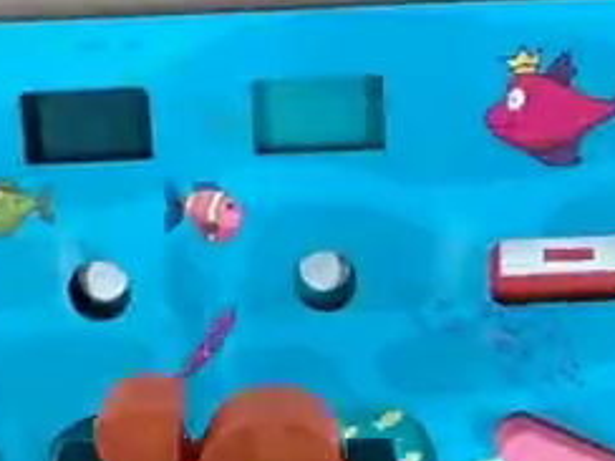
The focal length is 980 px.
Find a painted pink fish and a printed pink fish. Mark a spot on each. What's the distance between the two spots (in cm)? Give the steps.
Painted pink fish: pixel (545, 117), depth ≈ 19.1 cm
Printed pink fish: pixel (210, 205), depth ≈ 19.3 cm
Difference in the image plane ≈ 6.8 cm
Depth difference = 19.3 - 19.1 = 0.2 cm
Distance = sqrt(difference in the image plane^2 + depth difference^2) = sqrt(6.8^2 + 0.2^2) = 6.8 cm
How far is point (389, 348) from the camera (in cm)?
19.7
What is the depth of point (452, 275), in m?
0.20
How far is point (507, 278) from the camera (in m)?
0.20
